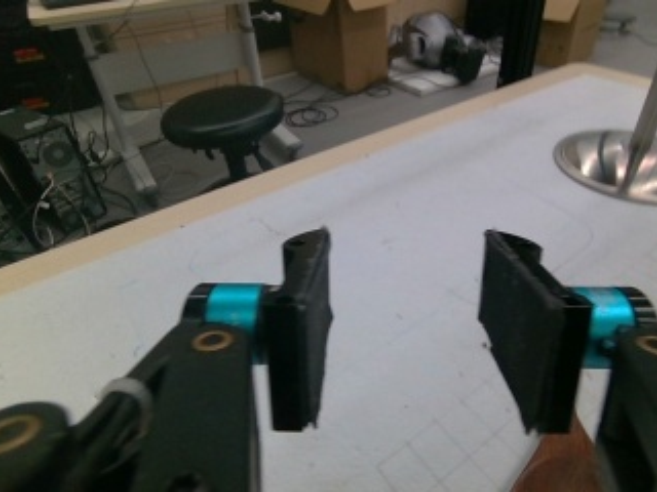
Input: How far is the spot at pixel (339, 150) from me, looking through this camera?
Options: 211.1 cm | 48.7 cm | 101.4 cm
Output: 48.7 cm
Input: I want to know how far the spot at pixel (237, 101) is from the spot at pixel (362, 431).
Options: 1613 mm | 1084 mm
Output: 1084 mm
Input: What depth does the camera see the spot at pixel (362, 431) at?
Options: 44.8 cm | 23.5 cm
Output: 23.5 cm
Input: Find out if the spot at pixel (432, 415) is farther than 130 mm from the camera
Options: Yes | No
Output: Yes
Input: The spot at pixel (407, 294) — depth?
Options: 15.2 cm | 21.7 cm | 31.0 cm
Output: 31.0 cm
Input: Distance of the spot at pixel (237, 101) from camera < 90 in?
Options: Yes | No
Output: Yes
